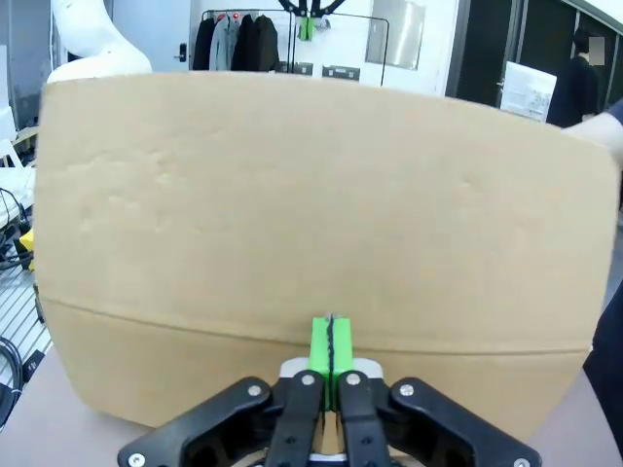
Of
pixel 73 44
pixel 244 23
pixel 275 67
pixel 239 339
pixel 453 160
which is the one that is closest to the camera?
pixel 453 160

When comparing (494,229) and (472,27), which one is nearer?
(494,229)

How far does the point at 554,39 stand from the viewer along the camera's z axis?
3.113 meters

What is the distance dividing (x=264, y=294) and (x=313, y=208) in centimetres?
4.6

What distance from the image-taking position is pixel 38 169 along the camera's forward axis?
0.478 feet

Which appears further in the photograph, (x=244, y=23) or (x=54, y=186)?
(x=244, y=23)

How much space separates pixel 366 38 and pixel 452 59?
106.9 cm

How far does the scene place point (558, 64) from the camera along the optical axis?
3274 mm

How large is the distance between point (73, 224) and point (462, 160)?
0.195 m

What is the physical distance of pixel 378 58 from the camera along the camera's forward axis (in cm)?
340.5

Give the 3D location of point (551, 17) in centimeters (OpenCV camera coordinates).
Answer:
(301.6, -286.3, 297.2)

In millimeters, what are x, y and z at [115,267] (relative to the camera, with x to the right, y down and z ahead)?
(-102, 12, 159)

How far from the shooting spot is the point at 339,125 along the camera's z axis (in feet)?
0.450

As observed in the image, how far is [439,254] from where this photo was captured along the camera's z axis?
0.151 metres

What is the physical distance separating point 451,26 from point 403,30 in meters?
0.607

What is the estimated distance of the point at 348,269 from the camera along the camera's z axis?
0.155 m

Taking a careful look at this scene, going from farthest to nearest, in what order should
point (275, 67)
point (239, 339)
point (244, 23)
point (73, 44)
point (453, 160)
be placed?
1. point (275, 67)
2. point (244, 23)
3. point (73, 44)
4. point (239, 339)
5. point (453, 160)

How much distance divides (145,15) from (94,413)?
13.558ft

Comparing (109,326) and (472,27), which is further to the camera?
(472,27)

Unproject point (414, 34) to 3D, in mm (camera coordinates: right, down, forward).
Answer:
(1106, -2303, 3245)

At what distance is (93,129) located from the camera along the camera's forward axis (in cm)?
14.0

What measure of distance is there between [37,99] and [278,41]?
2599 millimetres

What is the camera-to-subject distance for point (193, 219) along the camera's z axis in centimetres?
15.1
